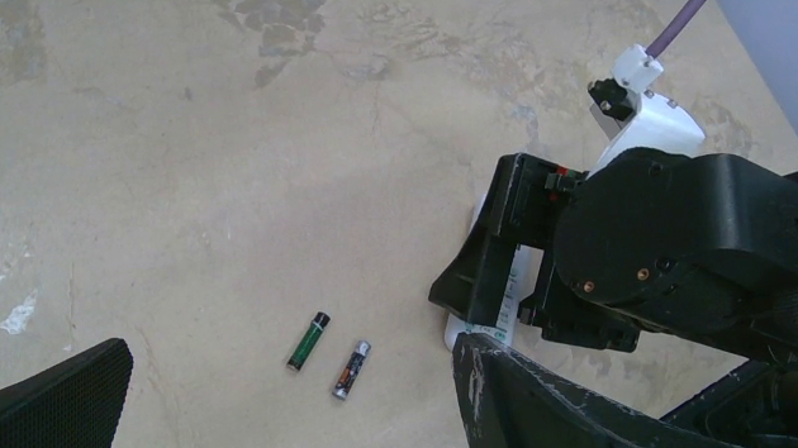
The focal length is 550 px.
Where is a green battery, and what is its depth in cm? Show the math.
Pixel: (309, 339)
Edge pixels: (292, 368), (325, 314)
Apparent span = sqrt((325 - 292)^2 + (368 - 314)^2) = 63 px
True span ≈ 4.3 cm
Depth = focal length * true span / apparent span = 550 * 4.3 / 63 = 37.5 cm
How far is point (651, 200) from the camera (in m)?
0.19
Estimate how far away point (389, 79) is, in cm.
45.9
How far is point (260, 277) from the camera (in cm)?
37.8
